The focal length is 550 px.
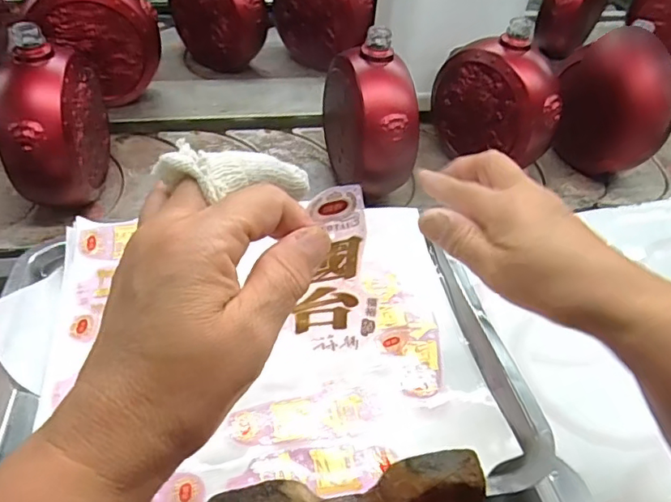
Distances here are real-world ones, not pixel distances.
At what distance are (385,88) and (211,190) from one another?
31.4 centimetres

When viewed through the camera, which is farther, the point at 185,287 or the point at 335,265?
the point at 335,265

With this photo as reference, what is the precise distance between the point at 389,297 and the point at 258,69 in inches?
18.55

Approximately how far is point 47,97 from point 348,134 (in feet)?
0.855

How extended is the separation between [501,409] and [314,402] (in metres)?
0.123

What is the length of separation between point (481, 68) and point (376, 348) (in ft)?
1.038

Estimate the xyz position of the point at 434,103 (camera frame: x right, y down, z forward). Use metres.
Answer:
(0.112, -0.167, 0.618)

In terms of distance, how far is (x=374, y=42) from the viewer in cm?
49.0

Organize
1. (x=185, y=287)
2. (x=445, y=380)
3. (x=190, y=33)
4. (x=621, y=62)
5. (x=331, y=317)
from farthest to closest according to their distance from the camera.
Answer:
(x=190, y=33)
(x=621, y=62)
(x=445, y=380)
(x=331, y=317)
(x=185, y=287)

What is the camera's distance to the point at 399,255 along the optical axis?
0.468 metres

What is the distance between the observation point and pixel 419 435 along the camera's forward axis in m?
0.339

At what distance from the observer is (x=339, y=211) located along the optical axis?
0.232 metres

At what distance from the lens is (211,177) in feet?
0.721

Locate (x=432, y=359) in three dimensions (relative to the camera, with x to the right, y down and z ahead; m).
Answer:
(0.069, 0.078, 0.390)

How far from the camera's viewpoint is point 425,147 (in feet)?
2.150

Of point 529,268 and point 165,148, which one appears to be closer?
point 529,268

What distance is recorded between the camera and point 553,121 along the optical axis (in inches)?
20.89

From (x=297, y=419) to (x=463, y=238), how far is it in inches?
5.93

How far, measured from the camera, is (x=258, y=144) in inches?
24.80

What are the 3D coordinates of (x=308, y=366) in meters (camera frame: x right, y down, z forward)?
(-0.019, 0.080, 0.380)

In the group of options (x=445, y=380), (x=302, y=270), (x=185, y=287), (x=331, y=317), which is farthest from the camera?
(x=445, y=380)

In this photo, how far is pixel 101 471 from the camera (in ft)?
0.553

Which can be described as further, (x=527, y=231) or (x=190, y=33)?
(x=190, y=33)
